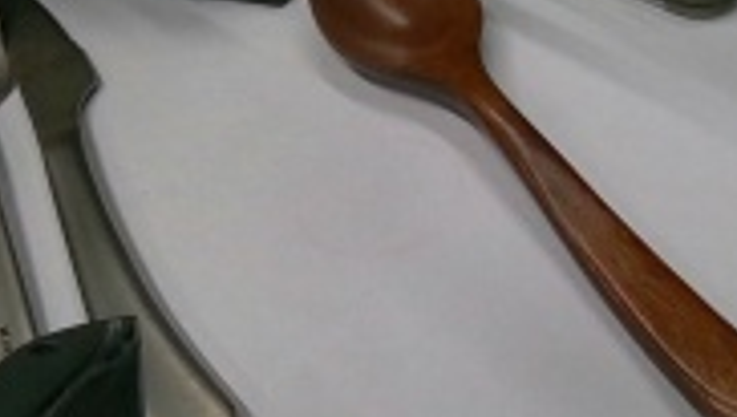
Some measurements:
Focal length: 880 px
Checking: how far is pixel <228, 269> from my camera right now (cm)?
19.5 centimeters
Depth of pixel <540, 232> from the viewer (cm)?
18.3 centimeters
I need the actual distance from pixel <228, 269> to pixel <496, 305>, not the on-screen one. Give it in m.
0.061 meters
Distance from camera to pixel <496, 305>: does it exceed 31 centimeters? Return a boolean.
False
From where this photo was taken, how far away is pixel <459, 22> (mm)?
225 millimeters
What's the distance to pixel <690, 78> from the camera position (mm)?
210 millimeters
